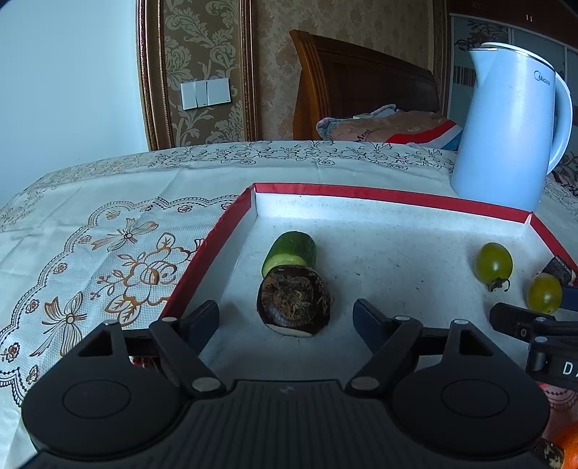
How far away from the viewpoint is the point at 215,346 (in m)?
0.147

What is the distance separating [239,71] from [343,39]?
73.0 cm

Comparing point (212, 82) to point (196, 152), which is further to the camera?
point (212, 82)

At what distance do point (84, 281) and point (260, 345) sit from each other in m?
0.169

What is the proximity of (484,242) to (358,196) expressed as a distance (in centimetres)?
14.1

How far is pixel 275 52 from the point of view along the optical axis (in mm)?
909

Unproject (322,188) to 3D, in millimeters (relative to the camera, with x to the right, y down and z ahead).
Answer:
(34, -48, 246)

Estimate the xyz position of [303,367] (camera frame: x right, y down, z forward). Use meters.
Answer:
(0.010, 0.070, 0.137)

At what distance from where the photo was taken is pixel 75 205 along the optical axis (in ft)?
1.041

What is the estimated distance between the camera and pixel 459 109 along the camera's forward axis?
2642 millimetres

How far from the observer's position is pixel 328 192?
245 millimetres

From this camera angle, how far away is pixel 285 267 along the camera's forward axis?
15.9 cm

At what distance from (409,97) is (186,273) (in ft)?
6.489

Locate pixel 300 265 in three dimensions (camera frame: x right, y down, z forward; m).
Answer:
(0.009, 0.015, 0.165)

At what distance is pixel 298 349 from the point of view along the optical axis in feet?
0.482

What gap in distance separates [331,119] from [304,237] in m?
0.992

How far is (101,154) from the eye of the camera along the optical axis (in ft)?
2.189

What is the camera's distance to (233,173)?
0.367 metres

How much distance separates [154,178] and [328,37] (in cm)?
112.7

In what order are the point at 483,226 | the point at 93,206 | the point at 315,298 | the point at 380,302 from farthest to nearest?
the point at 93,206, the point at 483,226, the point at 380,302, the point at 315,298

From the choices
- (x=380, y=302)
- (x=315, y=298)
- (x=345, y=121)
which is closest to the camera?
(x=315, y=298)

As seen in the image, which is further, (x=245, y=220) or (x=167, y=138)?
(x=167, y=138)

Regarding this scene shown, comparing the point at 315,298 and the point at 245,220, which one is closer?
the point at 315,298
